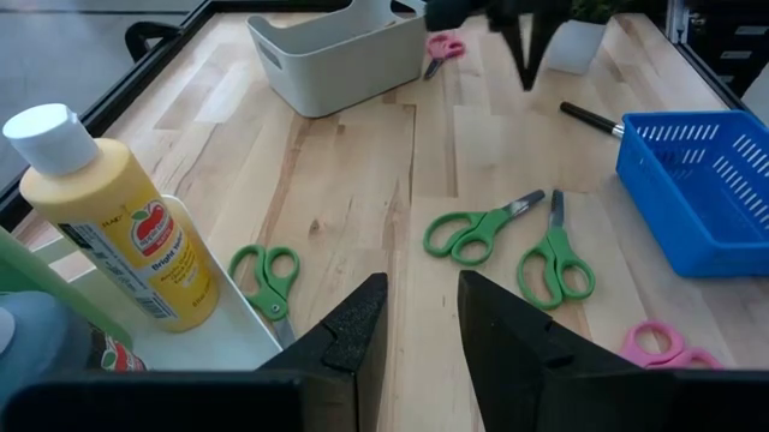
(1) Copying the photo's arrangement of the yellow bottle near (87, 186) and the green scissors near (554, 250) onto a shelf, which side would the green scissors occupy, right or left?
Solution: right
(2) If every pixel's x is replaced by image width minus x, does the yellow bottle near (87, 186) then sit to the right or left of the green scissors?
Solution: right
(3) In a camera coordinate system whose z axis points into the scene, would the green scissors sit at a lower z than the yellow bottle near (87, 186)?
Solution: no
(4) Pulled directly away from the camera, would the yellow bottle near (87, 186) lead the way ahead of the green scissors?
Solution: no
